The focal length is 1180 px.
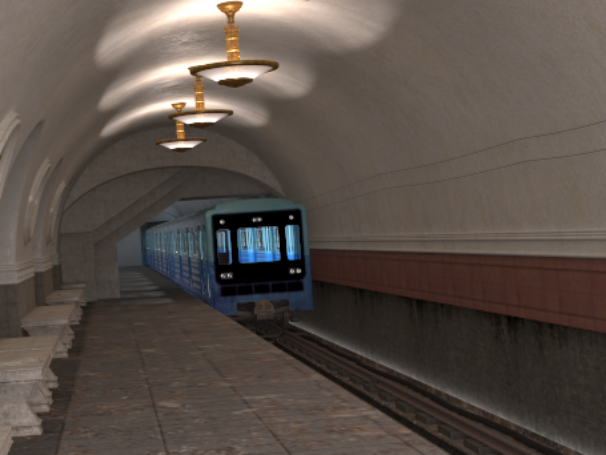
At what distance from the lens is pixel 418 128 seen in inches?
601

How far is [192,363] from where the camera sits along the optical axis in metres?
13.2

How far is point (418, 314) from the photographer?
17891 millimetres

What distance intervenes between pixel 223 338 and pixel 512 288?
4.41 m

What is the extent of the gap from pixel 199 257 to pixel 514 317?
14505mm

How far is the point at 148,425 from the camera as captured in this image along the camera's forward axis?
9.05 meters

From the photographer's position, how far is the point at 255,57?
1701cm

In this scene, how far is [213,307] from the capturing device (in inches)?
979

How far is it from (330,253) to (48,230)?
5.70 m

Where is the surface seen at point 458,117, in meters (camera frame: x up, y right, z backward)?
(1.26, 1.76, -13.65)

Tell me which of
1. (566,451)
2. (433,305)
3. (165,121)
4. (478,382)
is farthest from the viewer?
(165,121)

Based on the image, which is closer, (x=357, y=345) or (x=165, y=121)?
(x=357, y=345)

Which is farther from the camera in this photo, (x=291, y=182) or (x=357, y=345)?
(x=291, y=182)

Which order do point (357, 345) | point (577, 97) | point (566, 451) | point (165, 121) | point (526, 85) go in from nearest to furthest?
point (577, 97) → point (526, 85) → point (566, 451) → point (357, 345) → point (165, 121)

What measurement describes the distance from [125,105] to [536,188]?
9.77m

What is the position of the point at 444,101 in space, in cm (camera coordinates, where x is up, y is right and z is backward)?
(145, 161, -1374)

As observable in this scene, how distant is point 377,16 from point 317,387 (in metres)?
4.27

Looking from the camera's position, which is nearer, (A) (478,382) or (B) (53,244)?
(A) (478,382)

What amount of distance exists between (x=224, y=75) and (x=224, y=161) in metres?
14.7

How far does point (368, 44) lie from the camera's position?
13947mm

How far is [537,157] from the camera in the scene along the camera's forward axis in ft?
39.5

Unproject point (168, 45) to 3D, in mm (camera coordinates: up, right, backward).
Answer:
(2386, -1759, -15325)

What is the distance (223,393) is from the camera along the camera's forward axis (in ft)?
34.9
